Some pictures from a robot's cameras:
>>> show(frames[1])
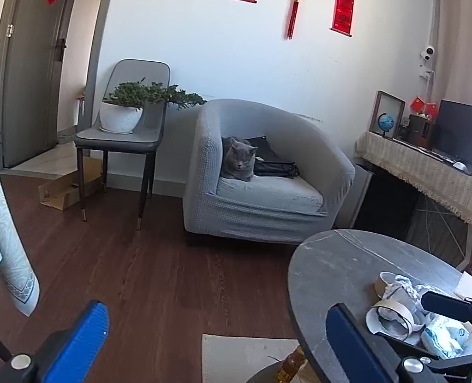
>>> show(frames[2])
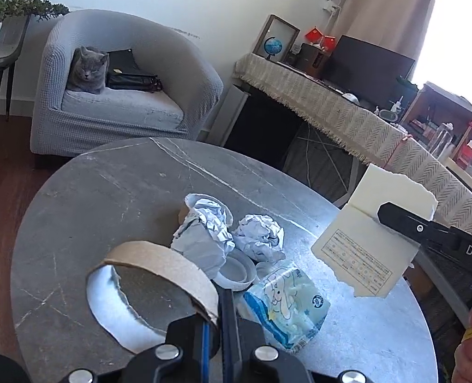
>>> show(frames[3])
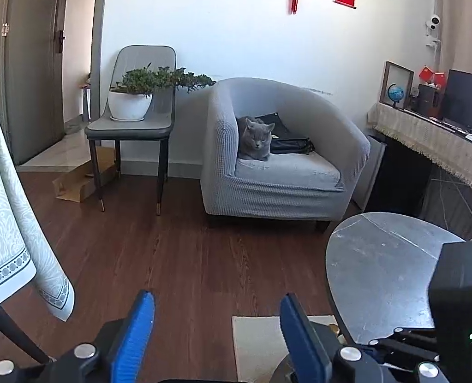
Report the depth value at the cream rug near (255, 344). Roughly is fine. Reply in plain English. The cream rug near (255, 344) sits 0.8 meters from the camera.
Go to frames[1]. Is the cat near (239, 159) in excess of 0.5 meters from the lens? Yes.
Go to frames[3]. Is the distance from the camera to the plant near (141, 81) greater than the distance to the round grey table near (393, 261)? Yes.
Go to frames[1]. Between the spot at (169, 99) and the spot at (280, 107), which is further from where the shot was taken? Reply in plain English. Comparing the spot at (280, 107) with the spot at (169, 99), the object at greater depth is the spot at (280, 107).
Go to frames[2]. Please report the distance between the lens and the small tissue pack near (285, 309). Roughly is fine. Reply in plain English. Looking through the camera, the small tissue pack near (285, 309) is about 0.2 meters away.
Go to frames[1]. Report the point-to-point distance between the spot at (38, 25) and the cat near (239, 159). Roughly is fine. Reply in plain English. As the crow flies, the spot at (38, 25) to the cat near (239, 159) is 2.1 meters.
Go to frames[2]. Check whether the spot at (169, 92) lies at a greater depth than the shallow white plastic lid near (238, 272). Yes.
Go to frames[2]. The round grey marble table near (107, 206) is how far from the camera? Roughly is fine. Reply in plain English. The distance between the lens and the round grey marble table near (107, 206) is 0.2 meters.
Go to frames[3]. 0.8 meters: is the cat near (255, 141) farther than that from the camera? Yes.
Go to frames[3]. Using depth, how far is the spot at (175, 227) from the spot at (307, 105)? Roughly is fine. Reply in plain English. The actual distance between the spot at (175, 227) and the spot at (307, 105) is close to 0.9 meters.
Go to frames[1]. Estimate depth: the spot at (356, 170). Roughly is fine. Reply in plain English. In camera coordinates, the spot at (356, 170) has a depth of 1.7 meters.
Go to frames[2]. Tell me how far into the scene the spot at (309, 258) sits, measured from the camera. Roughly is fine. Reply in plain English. The camera is separated from the spot at (309, 258) by 0.3 meters.
